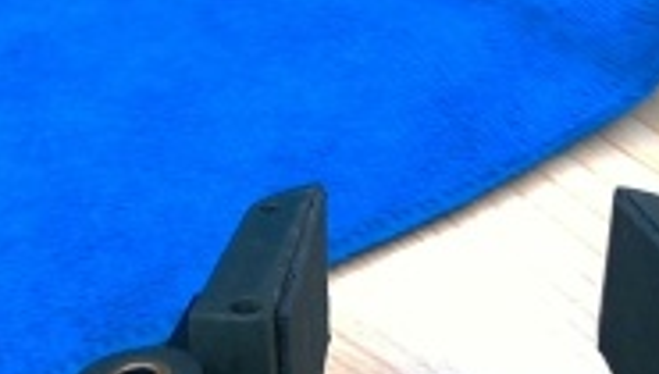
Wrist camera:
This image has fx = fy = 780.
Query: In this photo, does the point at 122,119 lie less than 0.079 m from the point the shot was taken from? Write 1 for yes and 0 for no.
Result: 0
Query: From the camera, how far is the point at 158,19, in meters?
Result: 0.206 m.
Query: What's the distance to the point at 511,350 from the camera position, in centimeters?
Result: 13.6 cm.
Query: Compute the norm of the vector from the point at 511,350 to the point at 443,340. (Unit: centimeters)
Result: 1.2 cm.
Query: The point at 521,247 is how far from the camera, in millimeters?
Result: 149 mm.
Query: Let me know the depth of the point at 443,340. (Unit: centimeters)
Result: 13.9 cm.
